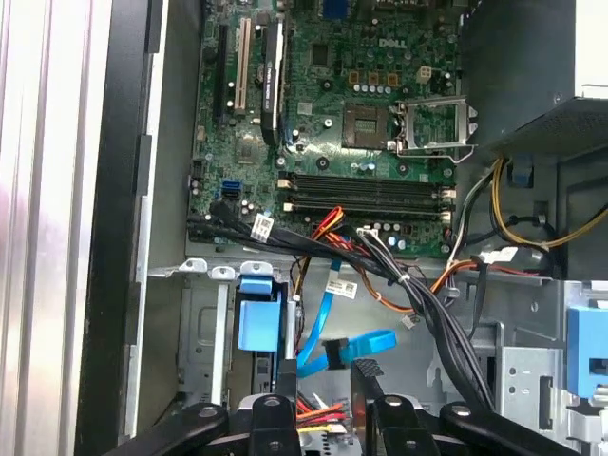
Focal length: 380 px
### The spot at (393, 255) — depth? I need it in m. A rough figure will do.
The depth of the spot at (393, 255) is 0.35 m.

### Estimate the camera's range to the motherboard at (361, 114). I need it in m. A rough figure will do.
The motherboard at (361, 114) is at a depth of 0.35 m.

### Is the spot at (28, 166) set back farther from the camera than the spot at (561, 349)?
yes

